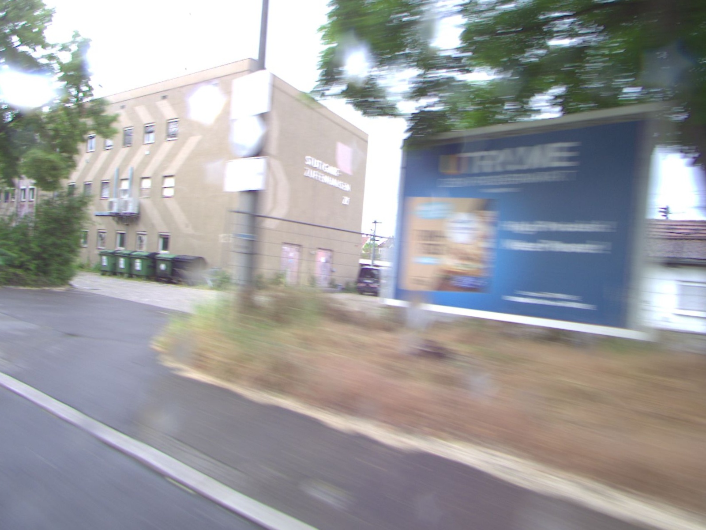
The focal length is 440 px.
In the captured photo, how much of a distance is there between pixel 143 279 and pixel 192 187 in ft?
17.1

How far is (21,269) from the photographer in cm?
1283

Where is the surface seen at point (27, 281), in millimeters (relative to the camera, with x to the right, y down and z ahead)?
(-9555, 468, 12379)

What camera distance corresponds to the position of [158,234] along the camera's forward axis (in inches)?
937

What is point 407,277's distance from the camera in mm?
7523

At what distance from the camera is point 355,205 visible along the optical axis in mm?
29894

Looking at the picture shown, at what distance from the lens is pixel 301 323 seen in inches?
253

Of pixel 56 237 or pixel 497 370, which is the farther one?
pixel 56 237

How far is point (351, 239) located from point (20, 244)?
64.9 ft

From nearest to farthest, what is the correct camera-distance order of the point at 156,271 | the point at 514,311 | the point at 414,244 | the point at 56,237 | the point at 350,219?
the point at 514,311
the point at 414,244
the point at 56,237
the point at 156,271
the point at 350,219

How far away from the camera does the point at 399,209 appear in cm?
767

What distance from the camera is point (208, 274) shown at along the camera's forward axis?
70.6ft

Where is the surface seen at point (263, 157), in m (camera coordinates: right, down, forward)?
(-1.34, -1.54, 6.50)

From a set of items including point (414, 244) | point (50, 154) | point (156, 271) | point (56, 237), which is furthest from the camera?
point (156, 271)

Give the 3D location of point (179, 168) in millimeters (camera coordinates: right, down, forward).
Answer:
(-9328, -4990, 23107)

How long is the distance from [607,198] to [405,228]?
2.97 metres

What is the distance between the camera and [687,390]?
4161 millimetres

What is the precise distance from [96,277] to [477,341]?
20956 millimetres

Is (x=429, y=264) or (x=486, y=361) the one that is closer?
(x=486, y=361)

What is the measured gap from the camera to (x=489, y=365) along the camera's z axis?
521cm

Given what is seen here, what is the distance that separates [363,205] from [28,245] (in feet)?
69.5

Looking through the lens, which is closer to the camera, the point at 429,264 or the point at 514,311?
the point at 514,311

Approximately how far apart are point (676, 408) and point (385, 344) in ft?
10.3
